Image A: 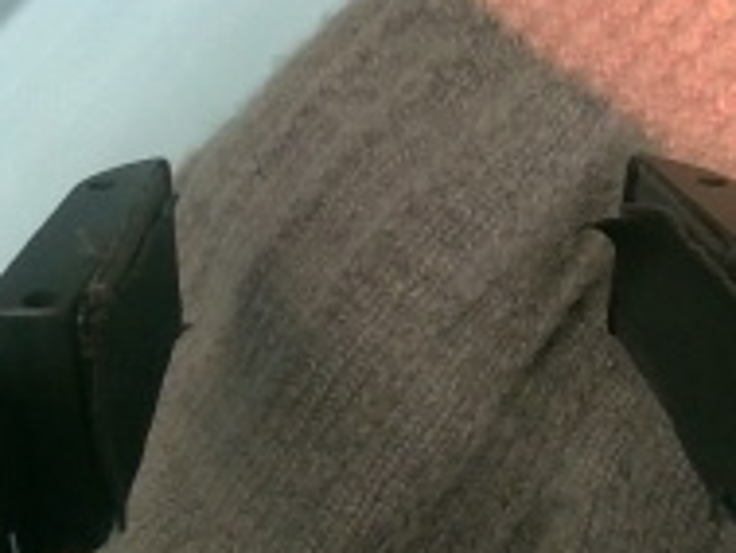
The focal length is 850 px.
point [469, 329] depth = 5 in.
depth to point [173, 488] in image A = 5 in.
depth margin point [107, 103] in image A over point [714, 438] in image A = 3 in.
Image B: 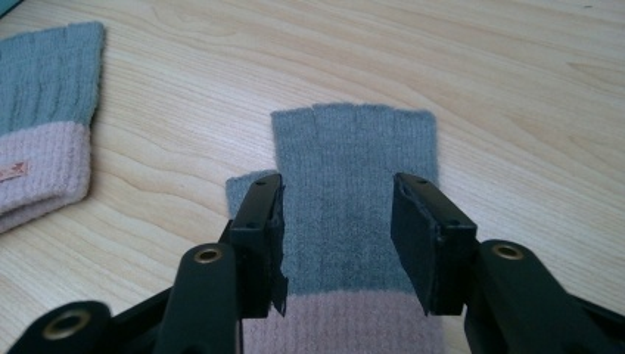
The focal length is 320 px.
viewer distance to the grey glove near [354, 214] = 7 in.
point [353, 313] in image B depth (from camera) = 6 in.
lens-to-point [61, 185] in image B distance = 7 in.
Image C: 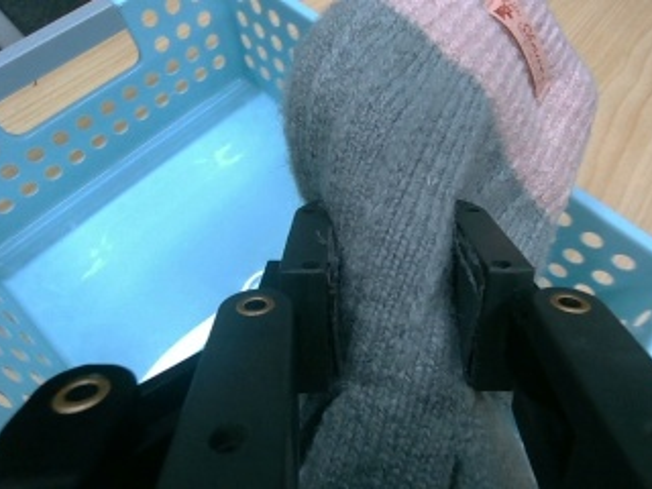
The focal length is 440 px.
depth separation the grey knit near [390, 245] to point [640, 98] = 8 in.
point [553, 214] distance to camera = 5 in.
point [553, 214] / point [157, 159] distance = 10 in.
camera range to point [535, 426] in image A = 5 in.
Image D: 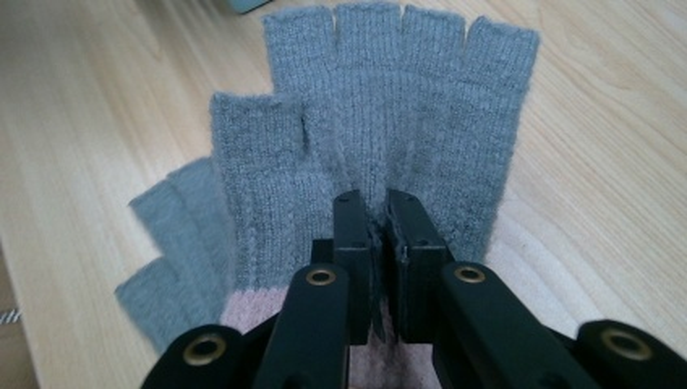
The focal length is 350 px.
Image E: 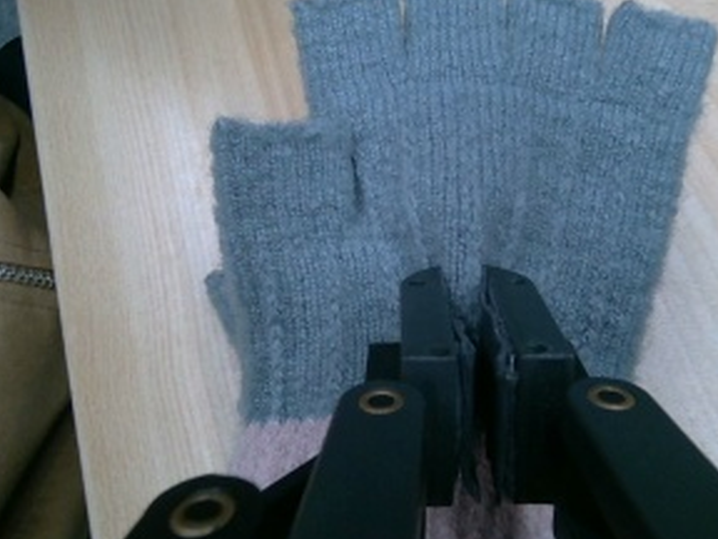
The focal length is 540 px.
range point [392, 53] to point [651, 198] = 2 in.
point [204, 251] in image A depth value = 5 in.
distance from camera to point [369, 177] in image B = 7 in.
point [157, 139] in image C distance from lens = 12 in.
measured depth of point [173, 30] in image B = 9 in.
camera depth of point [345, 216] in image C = 4 in.
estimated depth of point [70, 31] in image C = 9 in.
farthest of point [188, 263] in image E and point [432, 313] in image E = Point [188, 263] in image E.
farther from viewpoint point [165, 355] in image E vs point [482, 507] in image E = Point [165, 355] in image E.
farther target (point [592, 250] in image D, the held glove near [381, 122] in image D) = Point [592, 250] in image D.
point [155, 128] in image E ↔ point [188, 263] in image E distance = 2 in.
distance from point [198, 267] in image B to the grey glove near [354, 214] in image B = 4 in.
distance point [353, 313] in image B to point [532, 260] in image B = 4 in.
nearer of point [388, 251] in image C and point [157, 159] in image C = Point [388, 251] in image C.
